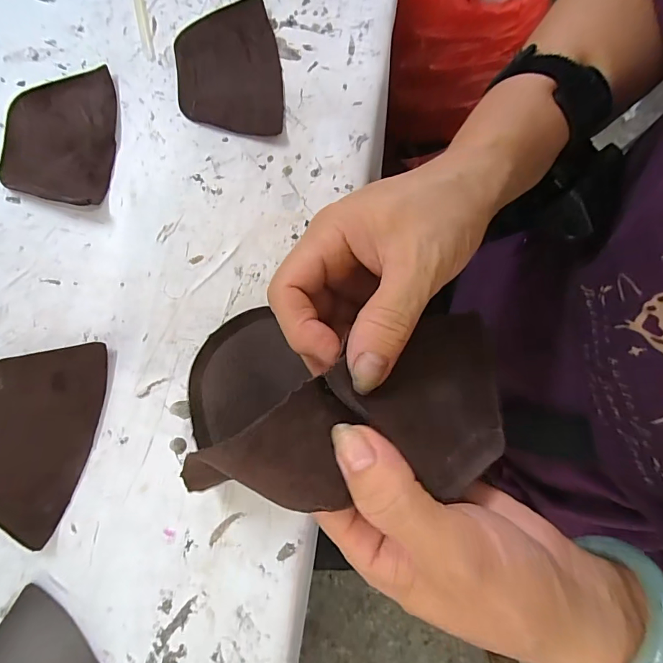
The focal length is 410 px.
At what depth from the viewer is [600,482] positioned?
0.996 feet

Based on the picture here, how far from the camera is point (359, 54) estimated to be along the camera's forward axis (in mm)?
288

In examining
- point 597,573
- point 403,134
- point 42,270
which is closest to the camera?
point 597,573

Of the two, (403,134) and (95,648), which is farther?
(403,134)

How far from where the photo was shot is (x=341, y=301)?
0.204 m

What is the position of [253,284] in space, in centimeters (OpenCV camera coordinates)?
(-5.1, -3.1, 25.9)

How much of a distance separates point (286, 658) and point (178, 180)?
0.292 meters

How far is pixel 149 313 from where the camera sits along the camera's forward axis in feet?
0.825

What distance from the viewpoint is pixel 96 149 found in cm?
25.7

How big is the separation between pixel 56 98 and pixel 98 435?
228mm

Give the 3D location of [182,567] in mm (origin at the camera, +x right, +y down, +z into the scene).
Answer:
(-85, 131, 236)

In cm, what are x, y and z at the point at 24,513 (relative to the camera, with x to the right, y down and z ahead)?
(-17.2, 10.0, 22.5)

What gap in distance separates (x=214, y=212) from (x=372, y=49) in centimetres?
16.9

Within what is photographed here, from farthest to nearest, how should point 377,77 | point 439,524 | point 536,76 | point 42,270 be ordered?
1. point 377,77
2. point 42,270
3. point 536,76
4. point 439,524

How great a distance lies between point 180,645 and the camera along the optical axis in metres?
0.231

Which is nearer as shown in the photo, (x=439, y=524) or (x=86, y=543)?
(x=439, y=524)

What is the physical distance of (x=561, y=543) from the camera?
0.615ft

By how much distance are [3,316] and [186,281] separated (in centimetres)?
11.5

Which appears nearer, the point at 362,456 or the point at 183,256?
the point at 362,456

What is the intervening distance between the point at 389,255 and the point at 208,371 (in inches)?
5.07

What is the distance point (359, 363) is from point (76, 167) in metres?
0.233

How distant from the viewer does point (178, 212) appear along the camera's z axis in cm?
26.1

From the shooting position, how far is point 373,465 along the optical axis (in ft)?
0.486
